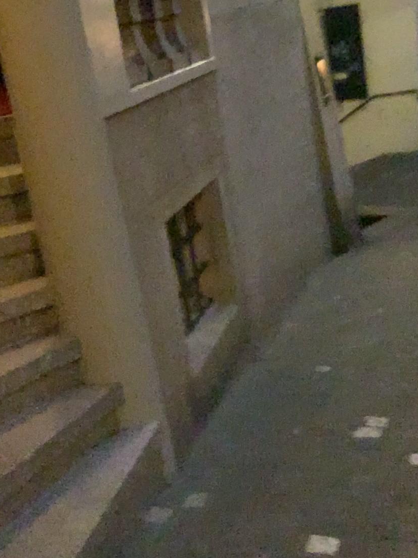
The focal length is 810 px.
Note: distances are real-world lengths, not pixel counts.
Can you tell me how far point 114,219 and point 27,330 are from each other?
1.71 ft

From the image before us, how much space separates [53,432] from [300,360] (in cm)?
186

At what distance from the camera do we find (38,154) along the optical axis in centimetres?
264

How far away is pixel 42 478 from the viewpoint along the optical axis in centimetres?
261

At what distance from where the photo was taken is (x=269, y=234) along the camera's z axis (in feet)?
15.9

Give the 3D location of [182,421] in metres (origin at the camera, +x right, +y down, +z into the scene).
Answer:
(-0.10, 0.54, 3.14)

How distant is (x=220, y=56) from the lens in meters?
4.05

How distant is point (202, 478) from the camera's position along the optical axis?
9.97 feet

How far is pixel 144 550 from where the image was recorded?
2.61m

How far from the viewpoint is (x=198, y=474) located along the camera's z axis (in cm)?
308

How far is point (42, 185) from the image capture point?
269 centimetres

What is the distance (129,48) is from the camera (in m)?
2.95

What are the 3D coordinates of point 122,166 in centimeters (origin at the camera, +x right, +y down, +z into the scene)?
(-30, -39, 278)

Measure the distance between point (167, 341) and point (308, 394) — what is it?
973mm

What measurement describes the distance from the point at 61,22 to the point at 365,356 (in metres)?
2.43

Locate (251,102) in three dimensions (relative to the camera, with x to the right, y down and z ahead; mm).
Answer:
(241, -1005, 4560)
